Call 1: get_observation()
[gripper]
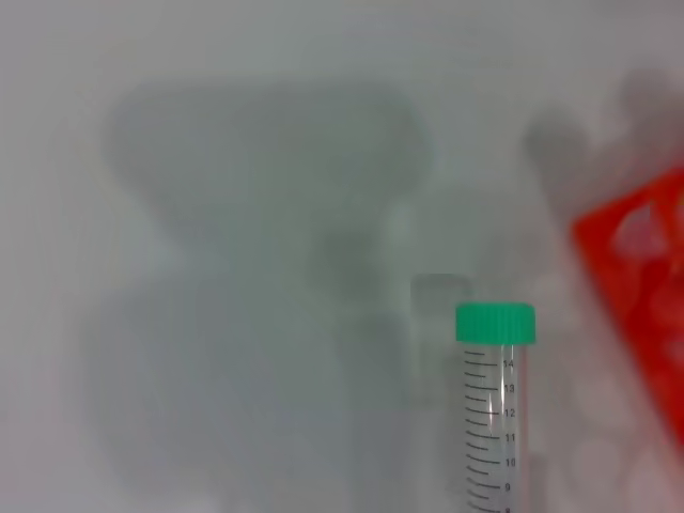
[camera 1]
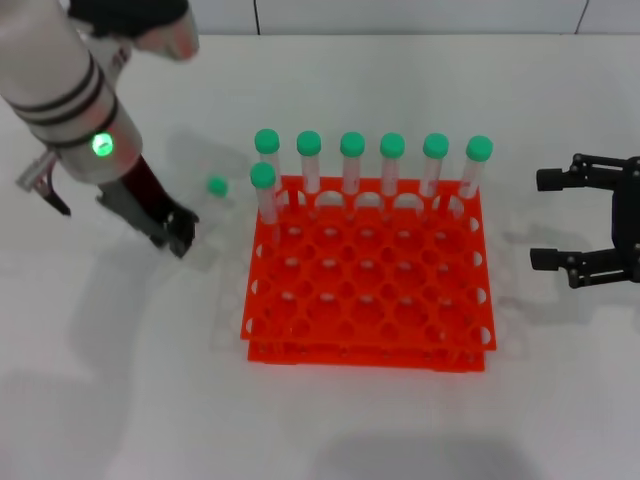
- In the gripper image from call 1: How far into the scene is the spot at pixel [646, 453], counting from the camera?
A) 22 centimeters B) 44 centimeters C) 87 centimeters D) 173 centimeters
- A)
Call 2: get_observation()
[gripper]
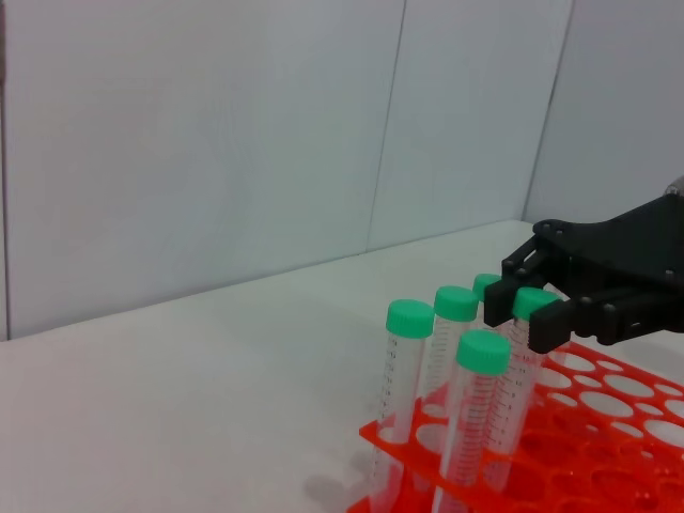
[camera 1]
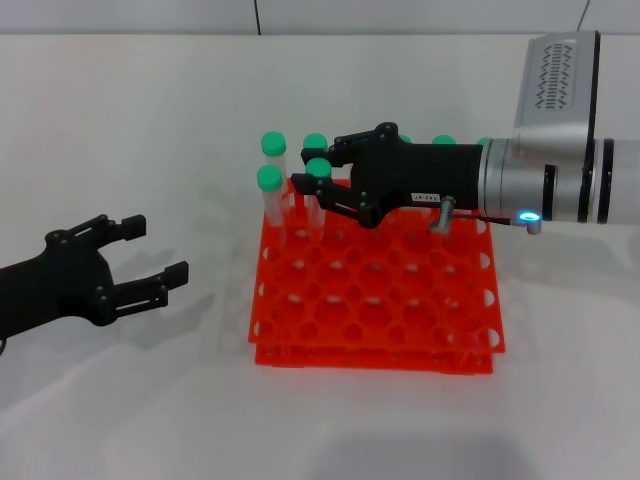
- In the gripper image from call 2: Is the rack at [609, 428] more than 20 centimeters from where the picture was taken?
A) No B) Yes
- B)
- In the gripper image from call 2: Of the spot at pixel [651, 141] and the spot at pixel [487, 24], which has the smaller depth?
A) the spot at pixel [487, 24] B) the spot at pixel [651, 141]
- A)
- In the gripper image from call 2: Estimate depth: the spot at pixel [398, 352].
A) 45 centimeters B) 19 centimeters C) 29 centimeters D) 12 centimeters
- C)
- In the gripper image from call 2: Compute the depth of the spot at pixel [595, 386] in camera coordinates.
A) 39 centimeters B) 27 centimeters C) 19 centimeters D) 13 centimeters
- A)
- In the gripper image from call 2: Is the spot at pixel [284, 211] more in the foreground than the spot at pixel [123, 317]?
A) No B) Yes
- A)
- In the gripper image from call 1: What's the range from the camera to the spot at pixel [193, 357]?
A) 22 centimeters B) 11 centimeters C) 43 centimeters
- A)
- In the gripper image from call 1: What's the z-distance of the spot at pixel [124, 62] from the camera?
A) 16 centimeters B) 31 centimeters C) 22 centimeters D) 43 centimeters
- C)
